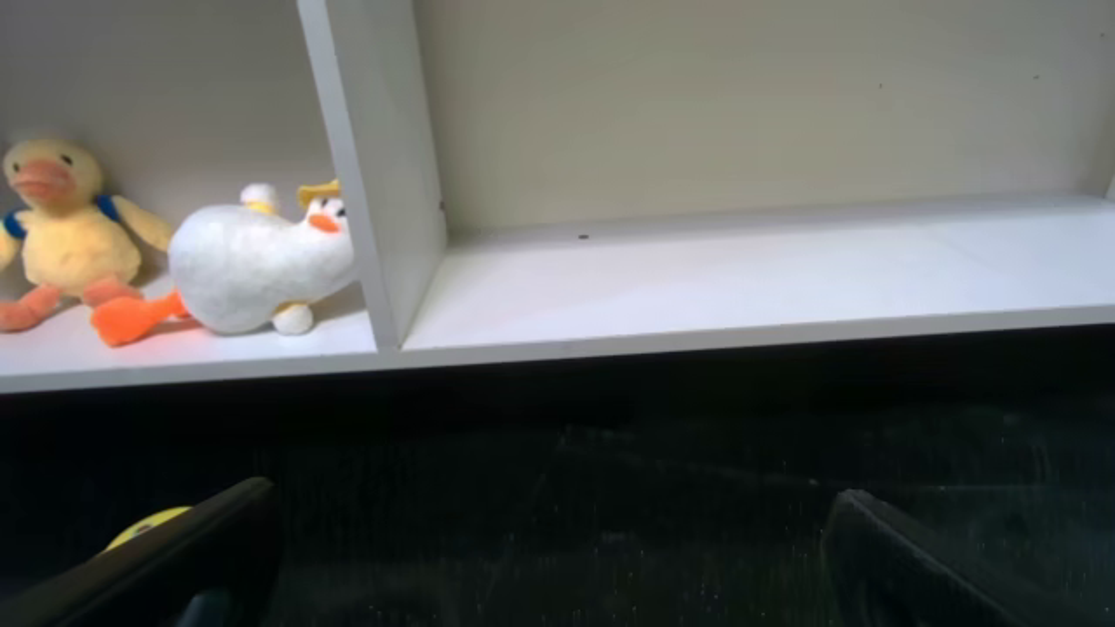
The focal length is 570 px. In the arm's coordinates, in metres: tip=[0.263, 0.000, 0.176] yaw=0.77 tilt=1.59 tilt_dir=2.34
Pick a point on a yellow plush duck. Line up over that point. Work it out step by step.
Yellow plush duck: pixel (67, 232)
Going straight down, the gripper lands: below the picture
Gap right in the picture: about -0.335 m
Gap up in the picture: about 0.284 m
Picture right, in the arm's axes = (cos(yaw), sin(yaw)) = (cos(0.77), sin(0.77)) = (0.718, 0.696)
Picture up, in the arm's axes = (-sin(yaw), cos(yaw)) = (-0.696, 0.718)
Move = gap right * picture right + gap up * picture up = -0.335 * (0.718, 0.696) + 0.284 * (-0.696, 0.718) = (-0.438, -0.029) m
Goal = tip + move = (0.263, 0.000) + (-0.438, -0.029) = (-0.175, -0.029) m
Length of the move = sqrt((-0.438)^2 + (-0.029)^2) = 0.439 m
Lined up to begin with (within 0.02 m)? 0.439 >= 0.02, so no
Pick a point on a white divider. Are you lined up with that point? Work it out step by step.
White divider: pixel (361, 33)
Going straight down, the gripper lands: below the picture
Gap right in the picture: about -0.094 m
Gap up in the picture: about 0.245 m
Picture right, in the arm's axes = (cos(yaw), sin(yaw)) = (cos(0.77), sin(0.77)) = (0.718, 0.696)
Picture up, in the arm's axes = (-sin(yaw), cos(yaw)) = (-0.696, 0.718)
Move = gap right * picture right + gap up * picture up = -0.094 * (0.718, 0.696) + 0.245 * (-0.696, 0.718) = (-0.238, 0.110) m
Goal = tip + move = (0.263, 0.000) + (-0.238, 0.110) = (0.025, 0.110) m
Length of the move = sqrt((-0.238)^2 + 0.110^2) = 0.262 m
Lined up (within 0.02 m)? 0.262 >= 0.02, so no
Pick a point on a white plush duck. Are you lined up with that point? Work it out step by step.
White plush duck: pixel (256, 263)
Going straight down, the gripper lands: below the picture
Gap right in the picture: about -0.172 m
Gap up in the picture: about 0.217 m
Picture right, in the arm's axes = (cos(yaw), sin(yaw)) = (cos(0.77), sin(0.77)) = (0.718, 0.696)
Picture up, in the arm's axes = (-sin(yaw), cos(yaw)) = (-0.696, 0.718)
Move = gap right * picture right + gap up * picture up = -0.172 * (0.718, 0.696) + 0.217 * (-0.696, 0.718) = (-0.275, 0.036) m
Goal = tip + move = (0.263, 0.000) + (-0.275, 0.036) = (-0.012, 0.036) m
Length of the move = sqrt((-0.275)^2 + 0.036^2) = 0.277 m
Lined up (within 0.02 m)? 0.277 >= 0.02, so no
